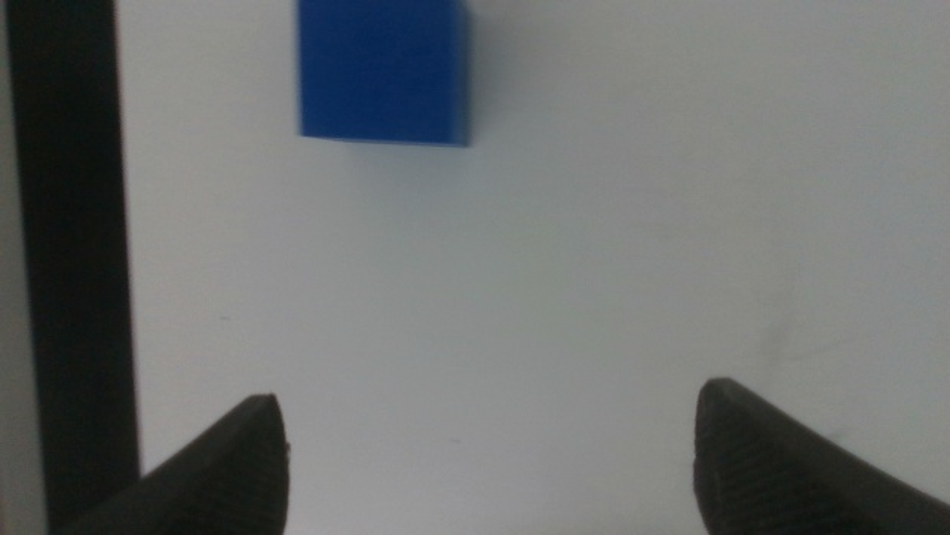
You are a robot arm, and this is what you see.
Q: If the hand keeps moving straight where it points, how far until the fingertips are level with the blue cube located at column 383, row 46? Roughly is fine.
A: 12 cm
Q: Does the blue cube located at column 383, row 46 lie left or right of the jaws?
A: left
